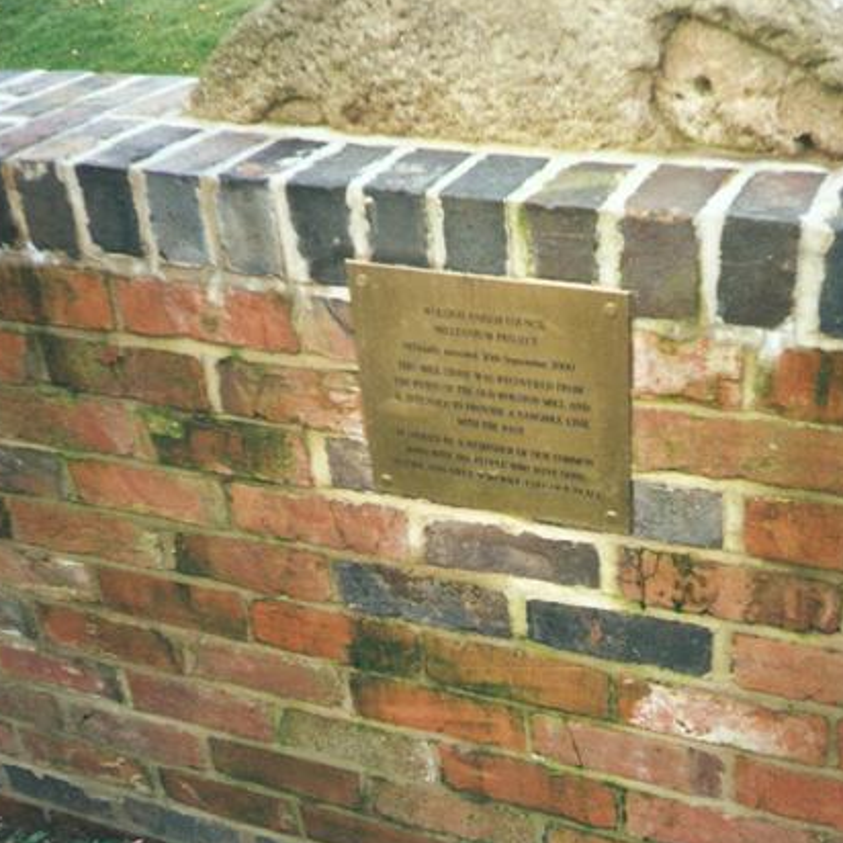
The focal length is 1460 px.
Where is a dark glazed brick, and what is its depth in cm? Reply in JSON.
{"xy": [620, 637], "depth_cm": 148.1}
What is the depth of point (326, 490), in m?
1.512
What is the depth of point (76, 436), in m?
1.589
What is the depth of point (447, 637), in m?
1.567
